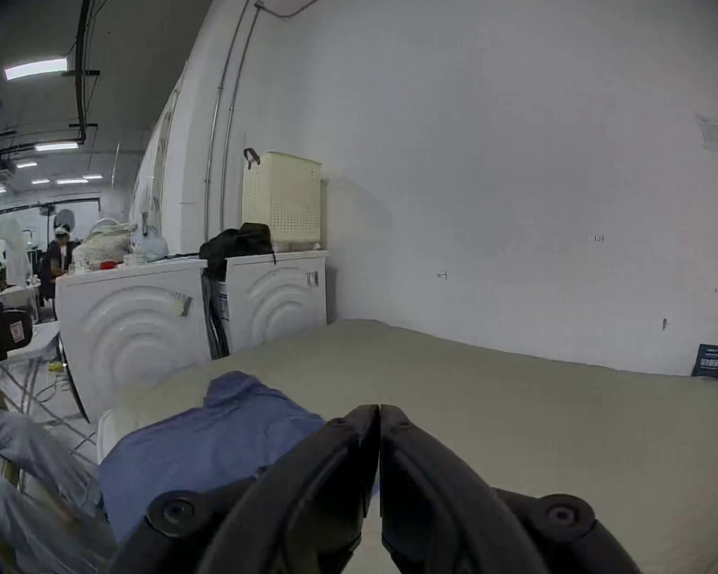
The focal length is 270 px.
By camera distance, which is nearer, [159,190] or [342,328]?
[342,328]

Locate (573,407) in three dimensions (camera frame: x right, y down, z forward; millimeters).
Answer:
(547, 312, 487)

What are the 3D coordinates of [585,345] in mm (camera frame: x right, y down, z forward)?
(855, 222, 746)

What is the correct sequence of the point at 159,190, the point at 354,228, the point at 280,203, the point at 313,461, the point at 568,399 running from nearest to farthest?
the point at 313,461 → the point at 568,399 → the point at 280,203 → the point at 354,228 → the point at 159,190

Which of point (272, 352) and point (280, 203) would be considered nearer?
point (272, 352)

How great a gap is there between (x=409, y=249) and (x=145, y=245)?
3.943 ft

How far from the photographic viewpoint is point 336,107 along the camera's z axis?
4.494 feet

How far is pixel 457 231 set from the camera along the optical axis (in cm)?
104.5

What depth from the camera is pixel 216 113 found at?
1.500 meters

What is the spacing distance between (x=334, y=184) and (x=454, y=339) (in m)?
1.046

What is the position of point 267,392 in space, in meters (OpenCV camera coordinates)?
(-0.240, 0.270, 0.632)

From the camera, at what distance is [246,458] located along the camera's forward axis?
399 mm

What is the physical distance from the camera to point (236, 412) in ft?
1.761

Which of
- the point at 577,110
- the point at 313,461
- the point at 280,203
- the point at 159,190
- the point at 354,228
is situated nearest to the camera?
the point at 313,461

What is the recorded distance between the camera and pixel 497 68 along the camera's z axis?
2.592 ft

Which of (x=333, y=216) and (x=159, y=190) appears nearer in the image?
(x=333, y=216)

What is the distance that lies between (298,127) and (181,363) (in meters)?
1.571

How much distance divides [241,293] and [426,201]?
0.872 meters

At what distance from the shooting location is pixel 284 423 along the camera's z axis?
505 millimetres

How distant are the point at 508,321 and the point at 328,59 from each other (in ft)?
6.296

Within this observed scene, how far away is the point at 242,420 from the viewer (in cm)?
51.0

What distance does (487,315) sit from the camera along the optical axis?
1002 millimetres

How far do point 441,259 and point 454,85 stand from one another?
2.696 feet
